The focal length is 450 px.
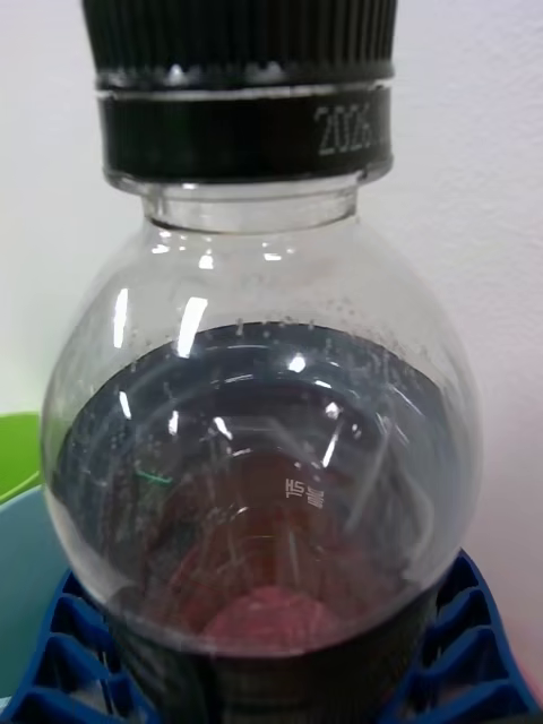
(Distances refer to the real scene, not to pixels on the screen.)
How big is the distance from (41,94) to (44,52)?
0.075ft

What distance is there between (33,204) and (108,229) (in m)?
0.082

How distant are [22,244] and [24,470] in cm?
23.3

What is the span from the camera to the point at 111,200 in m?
0.271

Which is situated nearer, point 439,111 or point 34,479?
point 439,111

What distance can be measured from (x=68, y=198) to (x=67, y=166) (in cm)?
2.0

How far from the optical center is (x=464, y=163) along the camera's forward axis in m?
0.180

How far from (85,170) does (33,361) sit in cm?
20.6

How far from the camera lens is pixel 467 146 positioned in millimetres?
177

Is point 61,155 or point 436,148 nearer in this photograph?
point 436,148

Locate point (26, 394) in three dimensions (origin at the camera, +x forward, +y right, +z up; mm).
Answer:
(440, -239, -29)

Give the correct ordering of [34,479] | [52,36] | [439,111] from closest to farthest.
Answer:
1. [439,111]
2. [52,36]
3. [34,479]

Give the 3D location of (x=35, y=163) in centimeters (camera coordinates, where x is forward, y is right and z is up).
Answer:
(29.8, -15.7, 13.7)

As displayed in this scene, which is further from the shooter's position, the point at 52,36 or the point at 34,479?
the point at 34,479

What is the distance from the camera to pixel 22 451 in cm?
44.4

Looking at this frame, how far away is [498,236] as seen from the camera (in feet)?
0.603

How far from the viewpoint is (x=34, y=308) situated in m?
0.370

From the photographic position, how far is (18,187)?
1.046ft

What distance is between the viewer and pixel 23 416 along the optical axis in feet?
1.429

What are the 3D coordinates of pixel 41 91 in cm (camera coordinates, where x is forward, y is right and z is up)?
(26.9, -13.8, 16.9)

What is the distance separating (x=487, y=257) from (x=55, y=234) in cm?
27.9

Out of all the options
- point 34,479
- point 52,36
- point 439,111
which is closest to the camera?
point 439,111

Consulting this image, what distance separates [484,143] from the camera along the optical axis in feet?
0.572
